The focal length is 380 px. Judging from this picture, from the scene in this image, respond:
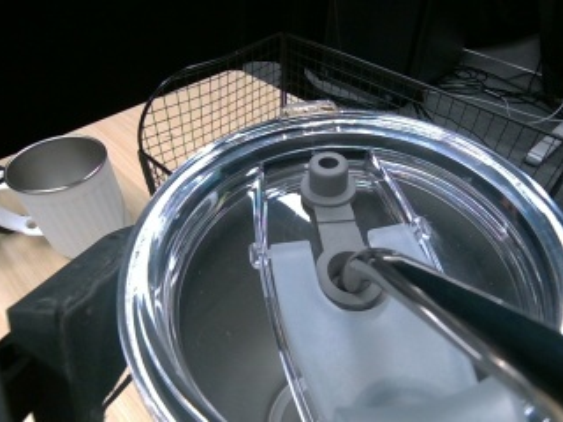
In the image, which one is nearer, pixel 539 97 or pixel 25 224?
pixel 25 224

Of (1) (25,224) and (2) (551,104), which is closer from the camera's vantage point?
(1) (25,224)

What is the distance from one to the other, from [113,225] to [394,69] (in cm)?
158.3

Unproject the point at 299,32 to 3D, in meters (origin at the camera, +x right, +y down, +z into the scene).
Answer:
(0.085, -0.793, 1.690)

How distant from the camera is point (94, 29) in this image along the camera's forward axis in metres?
1.163

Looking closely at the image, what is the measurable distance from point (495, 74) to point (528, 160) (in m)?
0.794

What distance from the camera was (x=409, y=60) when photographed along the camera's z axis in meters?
1.623

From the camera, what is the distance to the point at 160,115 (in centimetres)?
61.3

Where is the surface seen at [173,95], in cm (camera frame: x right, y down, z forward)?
(-18.3, -19.7, 66.5)

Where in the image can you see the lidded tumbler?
(356, 282)

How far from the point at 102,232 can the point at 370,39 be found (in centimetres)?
157.6

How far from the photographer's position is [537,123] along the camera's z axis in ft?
5.620

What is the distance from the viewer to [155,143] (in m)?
0.557

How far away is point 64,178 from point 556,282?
429 mm

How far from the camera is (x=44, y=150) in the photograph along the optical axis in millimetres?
385

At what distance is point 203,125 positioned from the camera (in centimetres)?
58.1

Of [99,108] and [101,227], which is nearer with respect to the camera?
[101,227]

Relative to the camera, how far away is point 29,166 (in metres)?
0.375
